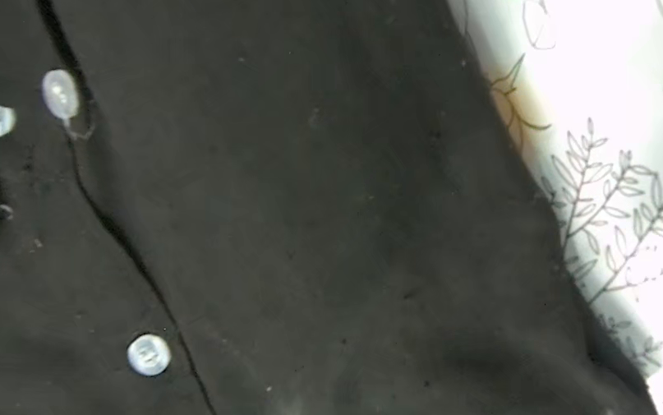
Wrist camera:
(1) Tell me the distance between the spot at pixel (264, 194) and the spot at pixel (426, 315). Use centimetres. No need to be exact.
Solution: Around 4 centimetres, point to point.
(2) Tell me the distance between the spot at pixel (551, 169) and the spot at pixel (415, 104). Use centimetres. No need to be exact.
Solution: Around 3 centimetres, point to point.
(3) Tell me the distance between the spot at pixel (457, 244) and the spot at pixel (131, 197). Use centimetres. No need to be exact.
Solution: Around 8 centimetres, point to point.
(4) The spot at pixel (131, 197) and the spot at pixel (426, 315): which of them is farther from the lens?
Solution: The spot at pixel (131, 197), I'd say.
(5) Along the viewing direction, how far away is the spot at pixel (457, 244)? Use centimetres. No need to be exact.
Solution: The spot at pixel (457, 244) sits about 12 centimetres away.
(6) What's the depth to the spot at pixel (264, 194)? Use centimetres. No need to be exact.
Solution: Estimated at 13 centimetres.
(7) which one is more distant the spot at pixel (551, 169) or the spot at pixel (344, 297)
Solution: Looks like the spot at pixel (344, 297).
